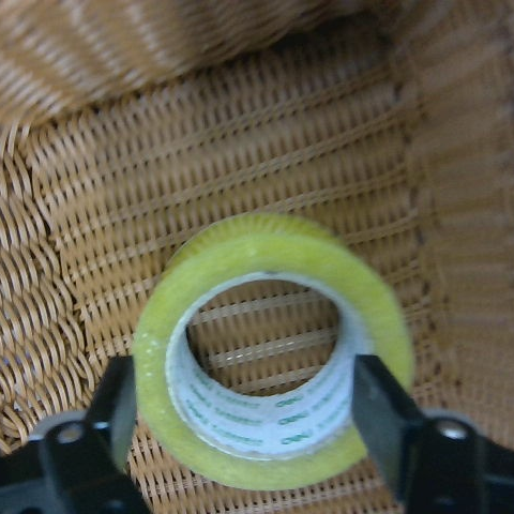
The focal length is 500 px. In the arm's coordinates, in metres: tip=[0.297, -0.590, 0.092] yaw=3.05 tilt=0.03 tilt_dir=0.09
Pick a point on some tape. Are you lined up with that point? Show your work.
Tape: at (291, 439)
Where the gripper would land: (241, 293)
Error right in the picture: about 0.022 m
Error up in the picture: about -0.052 m
Picture right, in the arm's axes = (cos(yaw), sin(yaw)) = (cos(3.05), sin(3.05)) = (-0.996, 0.091)
Picture up, in the arm's axes = (-sin(yaw), cos(yaw)) = (-0.091, -0.996)
Move = error right * picture right + error up * picture up = 0.022 * (-0.996, 0.091) + (-0.052) * (-0.091, -0.996) = (-0.017, 0.054) m
Goal = tip + move = (0.297, -0.590) + (-0.017, 0.054) = (0.280, -0.536) m
Length of the move = sqrt((-0.017)^2 + 0.054^2) = 0.057 m
Lined up (within 0.02 m)? 0.057 >= 0.02, so no
